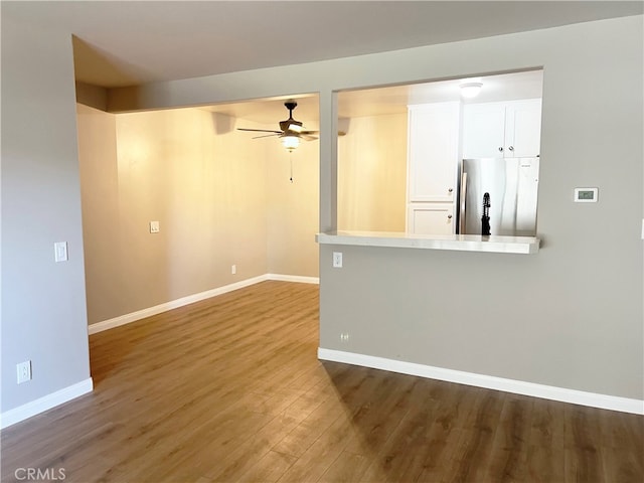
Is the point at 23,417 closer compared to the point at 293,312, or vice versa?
the point at 23,417

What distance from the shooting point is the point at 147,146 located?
4840 millimetres

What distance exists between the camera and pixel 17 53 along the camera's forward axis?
2.51 m

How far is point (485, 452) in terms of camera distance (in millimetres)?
2271

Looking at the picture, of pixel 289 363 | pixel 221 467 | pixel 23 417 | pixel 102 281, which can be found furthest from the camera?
pixel 102 281

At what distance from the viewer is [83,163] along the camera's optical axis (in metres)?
4.11

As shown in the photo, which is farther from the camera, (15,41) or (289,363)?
(289,363)

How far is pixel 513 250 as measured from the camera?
267 cm

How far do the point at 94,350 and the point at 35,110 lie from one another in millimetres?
2149

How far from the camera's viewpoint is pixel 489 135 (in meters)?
4.87

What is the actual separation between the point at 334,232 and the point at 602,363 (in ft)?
6.57

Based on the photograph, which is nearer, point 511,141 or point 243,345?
point 243,345

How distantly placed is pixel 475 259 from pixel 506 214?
6.28ft

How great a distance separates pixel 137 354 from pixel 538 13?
12.6 ft

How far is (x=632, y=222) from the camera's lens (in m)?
2.58

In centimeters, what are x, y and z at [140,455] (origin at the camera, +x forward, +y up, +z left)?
(226, -112, 95)

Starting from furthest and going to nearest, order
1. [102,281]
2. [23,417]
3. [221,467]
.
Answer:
1. [102,281]
2. [23,417]
3. [221,467]

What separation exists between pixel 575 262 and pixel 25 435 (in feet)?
11.3

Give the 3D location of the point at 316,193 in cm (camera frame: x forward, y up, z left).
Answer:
(664, 74, 9)

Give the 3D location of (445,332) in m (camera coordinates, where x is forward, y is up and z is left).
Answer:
(3.16, -0.67, -0.90)

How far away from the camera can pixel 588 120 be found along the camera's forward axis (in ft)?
8.71

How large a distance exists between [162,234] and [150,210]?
0.33 metres

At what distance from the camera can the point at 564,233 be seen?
9.02 feet
